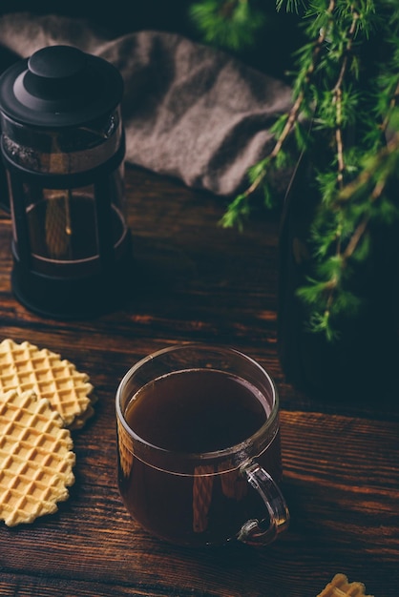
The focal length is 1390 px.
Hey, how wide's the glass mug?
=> Around 8.7 centimeters, I'd say.
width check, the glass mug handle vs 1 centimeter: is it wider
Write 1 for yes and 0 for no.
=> 1
